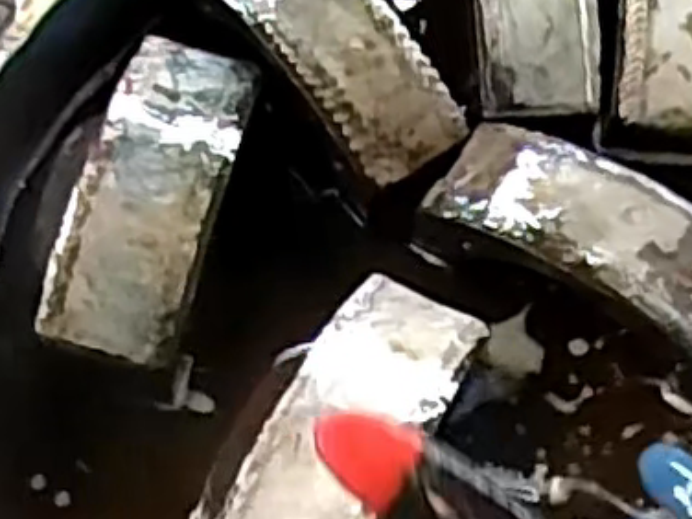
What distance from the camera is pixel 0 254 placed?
0.556 metres

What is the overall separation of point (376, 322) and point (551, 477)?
105 mm

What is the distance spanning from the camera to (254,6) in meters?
0.549

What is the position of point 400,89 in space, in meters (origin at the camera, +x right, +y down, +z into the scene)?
(0.026, -0.080, 0.545)

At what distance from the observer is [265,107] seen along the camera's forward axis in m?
0.594

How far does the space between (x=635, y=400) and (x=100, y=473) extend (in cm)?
24.5

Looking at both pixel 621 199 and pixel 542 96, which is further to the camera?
pixel 542 96

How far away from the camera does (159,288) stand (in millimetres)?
491

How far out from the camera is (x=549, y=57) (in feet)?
1.827

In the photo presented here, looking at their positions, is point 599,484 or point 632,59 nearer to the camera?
point 599,484

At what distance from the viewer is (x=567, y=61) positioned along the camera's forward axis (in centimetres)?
55.7

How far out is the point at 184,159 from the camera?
0.511 meters

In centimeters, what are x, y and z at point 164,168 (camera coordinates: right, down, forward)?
(-7.8, -3.9, 50.7)

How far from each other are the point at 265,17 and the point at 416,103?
8.1cm

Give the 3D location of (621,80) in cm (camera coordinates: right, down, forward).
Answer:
(13.4, -8.7, 55.9)

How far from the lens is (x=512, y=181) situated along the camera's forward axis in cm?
52.1

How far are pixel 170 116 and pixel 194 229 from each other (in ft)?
0.188

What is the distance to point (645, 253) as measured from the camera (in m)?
0.497

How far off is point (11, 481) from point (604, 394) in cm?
26.9

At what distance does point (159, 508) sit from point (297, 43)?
222 mm

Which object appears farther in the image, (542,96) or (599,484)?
(542,96)
